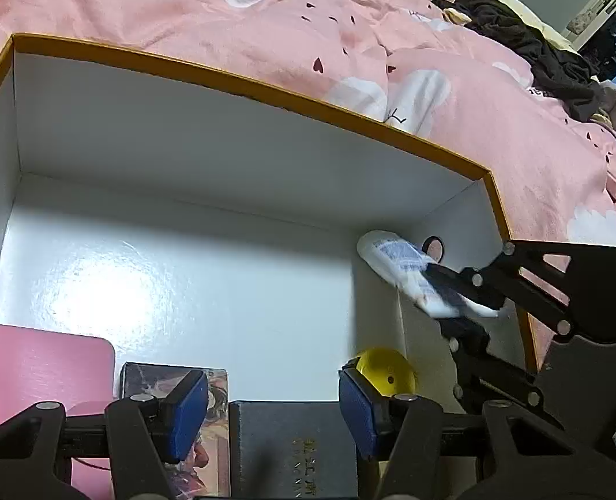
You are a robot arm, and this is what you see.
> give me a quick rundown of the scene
A white-walled box with an orange-brown rim sits in front of a patterned pink cloth, with some dark fabric at the top right. Inside are a white tube-like item, a round yellow object, a dark book-like item, a picture-covered item and a flat pink item. Black gripper parts, some with blue pads, reach in from the bottom and right.
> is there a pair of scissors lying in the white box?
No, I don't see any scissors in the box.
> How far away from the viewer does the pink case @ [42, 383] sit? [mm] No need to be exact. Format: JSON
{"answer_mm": 178}
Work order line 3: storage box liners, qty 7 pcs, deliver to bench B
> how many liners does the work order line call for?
It calls for 7 pcs.
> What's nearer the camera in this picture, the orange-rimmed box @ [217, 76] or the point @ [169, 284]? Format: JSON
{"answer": "orange-rimmed box"}
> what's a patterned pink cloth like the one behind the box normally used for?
It looks like bedding, which is normally used to cover a bed and keep someone warm.
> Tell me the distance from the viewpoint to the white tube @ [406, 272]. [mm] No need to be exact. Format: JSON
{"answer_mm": 283}
